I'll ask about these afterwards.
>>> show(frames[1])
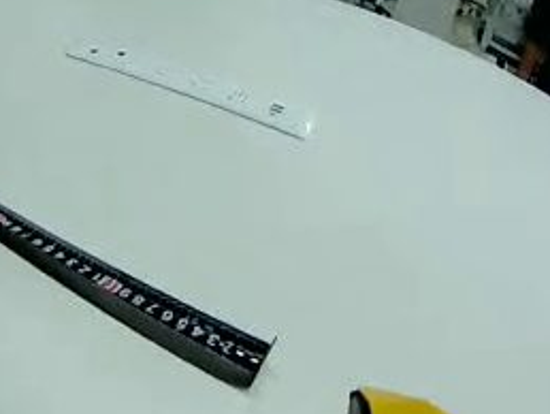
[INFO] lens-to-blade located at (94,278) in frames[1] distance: 25.3 cm.
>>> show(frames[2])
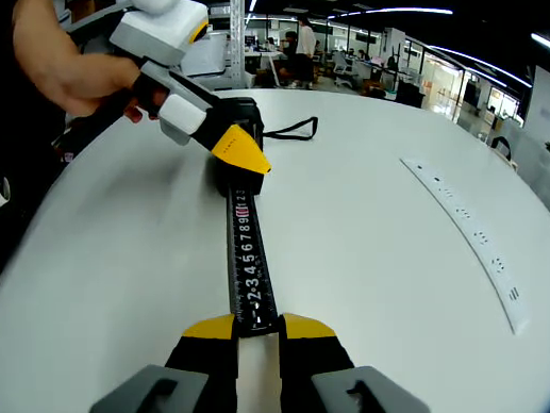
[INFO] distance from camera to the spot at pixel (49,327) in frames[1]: 23.0 cm.
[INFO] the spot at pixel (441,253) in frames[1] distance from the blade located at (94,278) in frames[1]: 28.2 cm.
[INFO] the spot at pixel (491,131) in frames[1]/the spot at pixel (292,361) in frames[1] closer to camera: The spot at pixel (292,361) in frames[1].
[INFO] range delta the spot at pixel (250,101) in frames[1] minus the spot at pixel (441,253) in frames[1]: 10.1 cm.
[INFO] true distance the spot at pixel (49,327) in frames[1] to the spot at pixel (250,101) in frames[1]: 32.3 cm.
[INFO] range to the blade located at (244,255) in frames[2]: 15.0 cm.
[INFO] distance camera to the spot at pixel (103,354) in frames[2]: 9.1 cm.
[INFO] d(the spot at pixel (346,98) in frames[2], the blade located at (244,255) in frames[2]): 61.2 cm.
